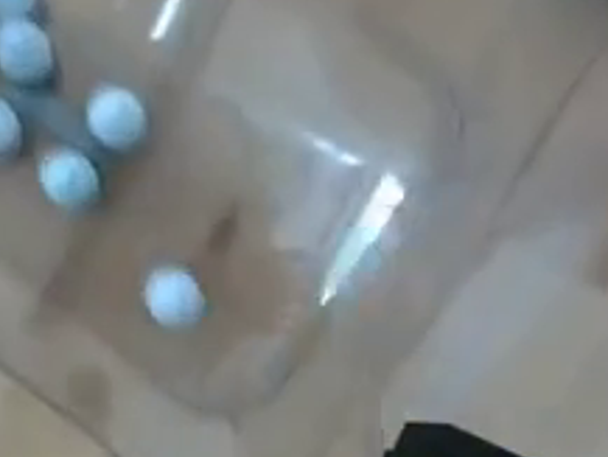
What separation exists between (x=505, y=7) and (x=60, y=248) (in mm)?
174

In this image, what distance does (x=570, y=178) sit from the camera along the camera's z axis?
0.344 meters

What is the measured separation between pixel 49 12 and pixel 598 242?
20.7cm

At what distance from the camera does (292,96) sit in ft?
1.084

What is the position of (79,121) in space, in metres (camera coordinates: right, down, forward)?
(-0.080, -0.038, 0.319)

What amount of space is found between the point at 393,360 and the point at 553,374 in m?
0.055

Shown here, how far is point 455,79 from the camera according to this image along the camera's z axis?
338mm

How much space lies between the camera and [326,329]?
13.08 inches

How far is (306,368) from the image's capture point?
1.087 ft

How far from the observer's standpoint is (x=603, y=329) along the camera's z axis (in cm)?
34.5

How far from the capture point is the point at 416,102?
33.6cm

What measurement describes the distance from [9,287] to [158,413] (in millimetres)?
71

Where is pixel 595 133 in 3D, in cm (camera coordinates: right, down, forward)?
(9.5, -3.1, 34.5)

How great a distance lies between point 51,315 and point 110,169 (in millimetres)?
57

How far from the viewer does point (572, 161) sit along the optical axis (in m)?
0.344

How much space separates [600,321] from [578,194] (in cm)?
4.4

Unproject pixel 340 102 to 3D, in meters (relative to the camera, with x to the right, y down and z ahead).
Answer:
(0.010, -0.044, 0.333)

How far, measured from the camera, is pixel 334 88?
0.333 m
